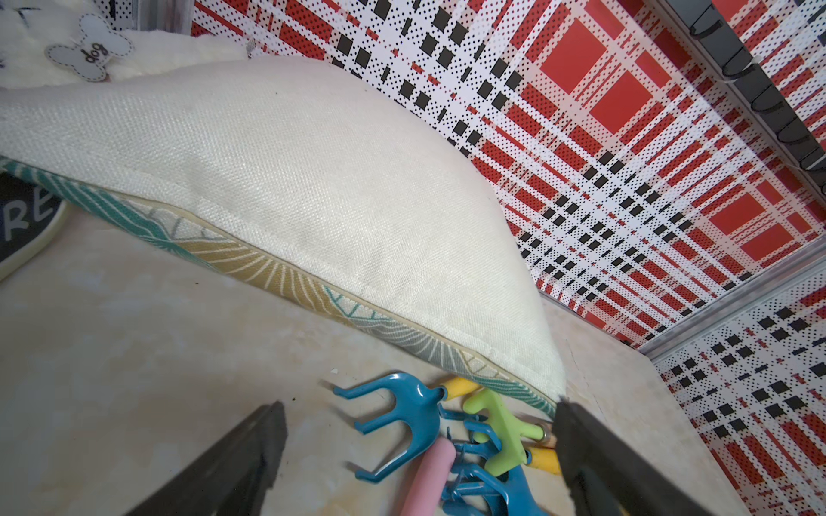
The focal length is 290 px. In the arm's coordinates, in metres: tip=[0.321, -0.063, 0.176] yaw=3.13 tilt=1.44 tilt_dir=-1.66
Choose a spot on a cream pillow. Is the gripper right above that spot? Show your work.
Cream pillow: pixel (291, 188)
Spot straight below the gripper: below the image
Error right in the image ≈ -0.079 m
Error up in the image ≈ 0.128 m
Image right, in the arm's axes = (cos(yaw), sin(yaw)) = (cos(3.13), sin(3.13)) = (-1.000, 0.012)
Image up, in the arm's axes = (-sin(yaw), cos(yaw)) = (-0.012, -1.000)
Move = error right · image right + error up · image up = -0.079 · (-1.000, 0.012) + 0.128 · (-0.012, -1.000) = (0.077, -0.129) m
Goal = tip + move = (0.321, -0.063) + (0.077, -0.129) = (0.398, -0.192) m
Distance to move = √(0.077² + (-0.129)²) = 0.150 m
Lined up (within 0.02 m)? 0.150 ≥ 0.02, so no
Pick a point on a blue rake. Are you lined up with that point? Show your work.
Blue rake: pixel (402, 412)
Spot straight below the gripper: below the image
Error right in the image ≈ 0.080 m
Error up in the image ≈ 0.094 m
Image right, in the arm's axes = (cos(yaw), sin(yaw)) = (cos(3.13), sin(3.13)) = (-1.000, 0.012)
Image up, in the arm's axes = (-sin(yaw), cos(yaw)) = (-0.012, -1.000)
Move = error right · image right + error up · image up = 0.080 · (-1.000, 0.012) + 0.094 · (-0.012, -1.000) = (-0.081, -0.093) m
Goal = tip + move = (0.321, -0.063) + (-0.081, -0.093) = (0.240, -0.156) m
Distance to move = √((-0.081)² + (-0.093)²) = 0.123 m
Lined up (within 0.02 m)? 0.123 ≥ 0.02, so no
